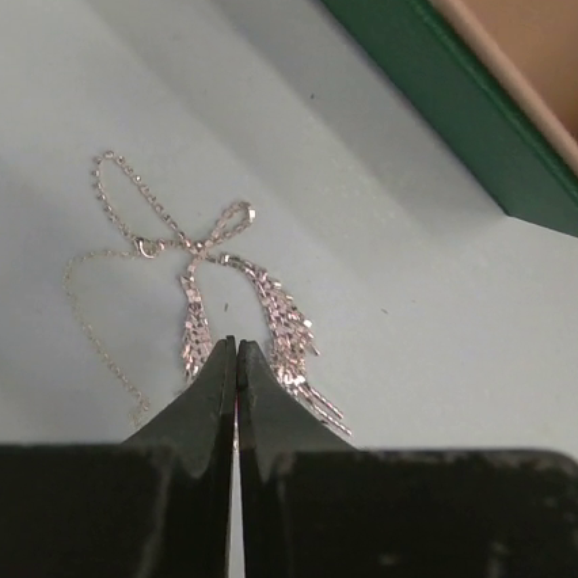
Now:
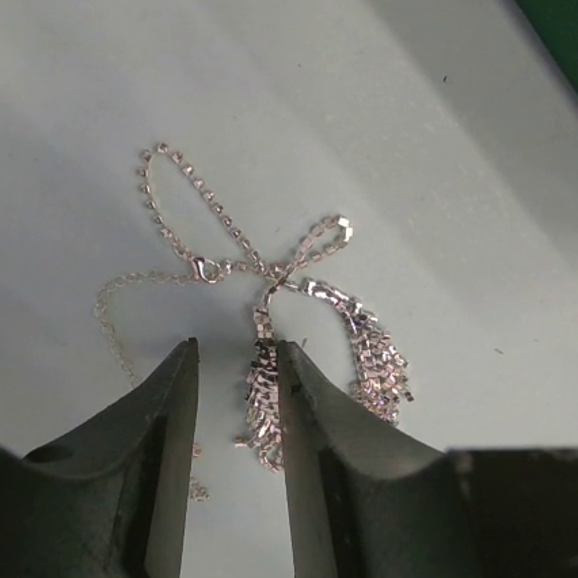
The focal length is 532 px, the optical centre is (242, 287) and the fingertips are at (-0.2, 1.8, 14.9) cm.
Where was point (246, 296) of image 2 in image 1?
[177, 268]
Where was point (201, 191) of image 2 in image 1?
[139, 186]
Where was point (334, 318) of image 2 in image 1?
[247, 284]
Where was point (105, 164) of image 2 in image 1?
[68, 168]
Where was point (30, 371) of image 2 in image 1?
[14, 334]
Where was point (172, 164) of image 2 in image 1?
[117, 166]
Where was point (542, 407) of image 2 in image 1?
[427, 360]
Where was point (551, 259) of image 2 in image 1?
[415, 233]
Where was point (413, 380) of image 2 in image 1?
[316, 337]
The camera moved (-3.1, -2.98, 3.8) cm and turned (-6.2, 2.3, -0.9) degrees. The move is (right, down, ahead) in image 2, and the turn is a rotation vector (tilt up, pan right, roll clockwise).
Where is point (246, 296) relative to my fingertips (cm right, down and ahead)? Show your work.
Match in image 1: (177, 268)
Lens distortion: small
Without the rotation = (177, 268) rotated by (6.2, -2.3, 0.9) degrees = (155, 208)
Shift in x = 155 − 246 = -91 px
Pixels from centre = 155 − 242 = -87 px
Depth = (focal length × move right − pixels from centre × move ahead) / shift = (532 × (-3.1) − (-87) × 3.8) / (-91) = (-1649.2 − (-330.6)) / (-91) = -1318.6 / (-91) = 14.5 cm
Right of the camera = (x − centre x) × depth / focal length = (246 − 242) × 14.5 / 532 = 0.1 cm
Down from the camera = (y − centre y) × depth / focal length = (296 − 287) × 14.5 / 532 = 0.2 cm
Offset = (right, down, depth) − fingertips = (0.1, 0.2, 14.5) − (-0.2, 1.8, 14.9) = (0.3, -1.6, -0.4) cm
Is that point where the fingertips would close? maybe
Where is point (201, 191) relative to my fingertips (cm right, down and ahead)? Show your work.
Match in image 1: (139, 186)
Lens distortion: small
Without the rotation = (139, 186) rotated by (6.2, -2.3, 0.9) degrees = (116, 122)
Shift in x = 116 − 201 = -85 px
Pixels from centre = 116 − 242 = -126 px
Depth = (focal length × move right − pixels from centre × move ahead) / shift = (532 × (-3.1) − (-126) × 3.8) / (-85) = (-1649.2 − (-478.8)) / (-85) = -1170.4 / (-85) = 13.8 cm
Right of the camera = (x − centre x) × depth / focal length = (201 − 242) × 13.8 / 532 = -1.1 cm
Down from the camera = (y − centre y) × depth / focal length = (191 − 287) × 13.8 / 532 = -2.5 cm
Offset = (right, down, depth) − fingertips = (-1.1, -2.5, 13.8) − (-0.2, 1.8, 14.9) = (-0.9, -4.3, -1.1) cm
Is that point where the fingertips would close? no
